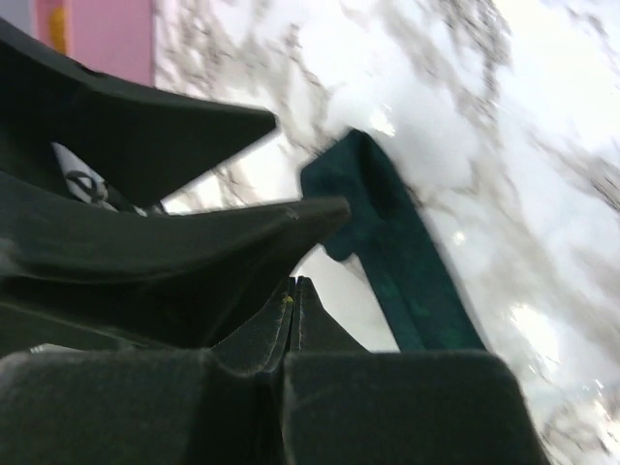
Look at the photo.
Let me know the depth of pixel <203, 238>. -> About 101 millimetres
I want to know how far pixel <431, 300> is from the camera. -> About 217 millimetres
Does the camera see pixel <201, 55> at a greater distance than pixel <594, 161>? Write 1 for yes and 0 for no. -> 1
Pixel <317, 150> and pixel <536, 291>: which one is nearer to the camera? -> Pixel <536, 291>
Is the gap between the camera and pixel <235, 59> smaller than 200 millimetres? Write 1 for yes and 0 for no. -> 0
I want to know how far pixel <536, 291> is from pixel <235, 59>. -> About 255 millimetres
Distance between pixel <203, 238> and pixel <431, 300> please -> About 156 millimetres
Pixel <201, 55> to pixel <317, 150>, how far? -> About 143 millimetres
